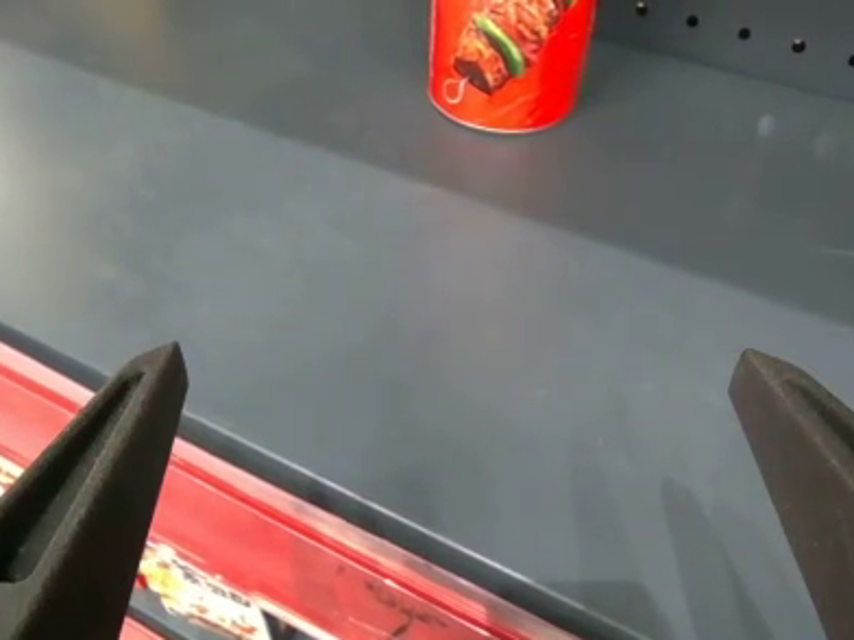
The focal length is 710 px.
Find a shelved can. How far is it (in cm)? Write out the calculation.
Pixel: (510, 44)
Edge pixels: (430, 66), (582, 66)
Apparent size = 582 - 430 = 152 px
True size ≈ 6.6 cm
Distance from the camera = focal length × true size / apparent size = 710 × 6.6 / 152 = 30.8 cm
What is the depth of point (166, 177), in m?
0.299
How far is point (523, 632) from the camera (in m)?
0.192
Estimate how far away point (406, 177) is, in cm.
29.5
